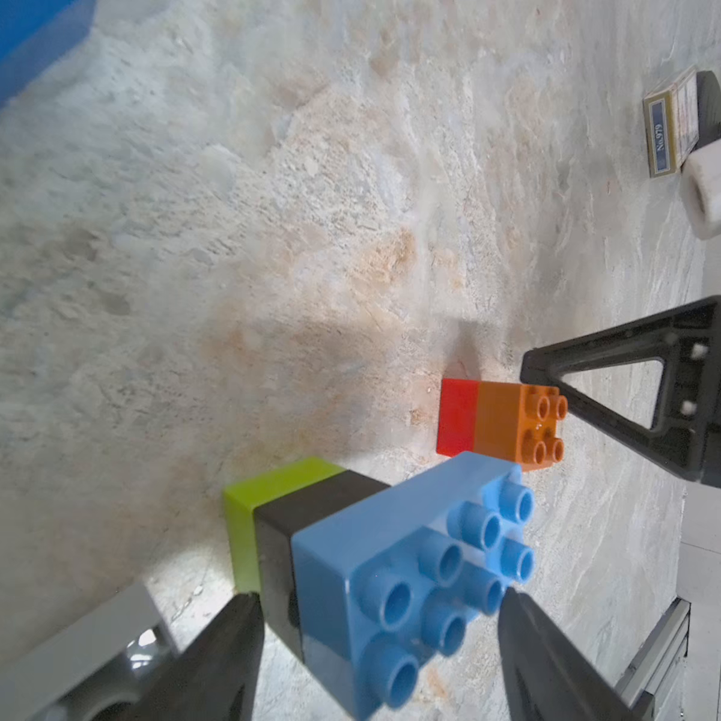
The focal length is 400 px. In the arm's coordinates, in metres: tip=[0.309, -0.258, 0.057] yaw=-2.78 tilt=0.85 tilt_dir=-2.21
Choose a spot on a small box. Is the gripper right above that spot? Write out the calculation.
Small box: at (670, 106)
Spot straight below the gripper: (383, 607)
Gap right in the picture ~ 0.318 m
Gap up in the picture ~ 0.236 m
Picture right, in the arm's axes = (cos(yaw), sin(yaw)) = (cos(-2.78), sin(-2.78)) = (-0.935, -0.354)
Picture up, in the arm's axes = (-sin(yaw), cos(yaw)) = (0.354, -0.935)
Move = gap right * picture right + gap up * picture up = 0.318 * (-0.935, -0.354) + 0.236 * (0.354, -0.935) = (-0.214, -0.333) m
Target = tip + move = (0.309, -0.258) + (-0.214, -0.333) = (0.095, -0.591) m
Distance to move = sqrt((-0.214)**2 + (-0.333)**2) = 0.396 m
Lined up (within 0.02 m)? 0.396 >= 0.02, so no
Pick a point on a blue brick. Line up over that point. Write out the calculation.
Blue brick: at (409, 562)
Spot straight below the gripper: (383, 607)
Gap right in the picture ~ -0.006 m (as if seen from straight overhead; perspective puts the point's pixel right of the landing spot)
Gap up in the picture ~ 0.017 m
Picture right, in the arm's axes = (cos(yaw), sin(yaw)) = (cos(-2.78), sin(-2.78)) = (-0.935, -0.354)
Picture up, in the arm's axes = (-sin(yaw), cos(yaw)) = (0.354, -0.935)
Move = gap right * picture right + gap up * picture up = -0.006 * (-0.935, -0.354) + 0.017 * (0.354, -0.935) = (0.012, -0.014) m
Target = tip + move = (0.309, -0.258) + (0.012, -0.014) = (0.321, -0.272) m
Distance to move = sqrt(0.012**2 + (-0.014)**2) = 0.018 m
Lined up before the move (within 0.02 m)? 0.018 < 0.02, so yes
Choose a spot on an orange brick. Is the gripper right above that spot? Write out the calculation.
Orange brick: at (521, 411)
Spot straight below the gripper: (383, 607)
Gap right in the picture ~ 0.073 m
Gap up in the picture ~ 0.037 m
Picture right, in the arm's axes = (cos(yaw), sin(yaw)) = (cos(-2.78), sin(-2.78)) = (-0.935, -0.354)
Picture up, in the arm's axes = (-sin(yaw), cos(yaw)) = (0.354, -0.935)
Move = gap right * picture right + gap up * picture up = 0.073 * (-0.935, -0.354) + 0.037 * (0.354, -0.935) = (-0.055, -0.060) m
Target = tip + move = (0.309, -0.258) + (-0.055, -0.060) = (0.254, -0.318) m
Distance to move = sqrt((-0.055)**2 + (-0.060)**2) = 0.081 m
Lined up (within 0.02 m)? 0.081 >= 0.02, so no
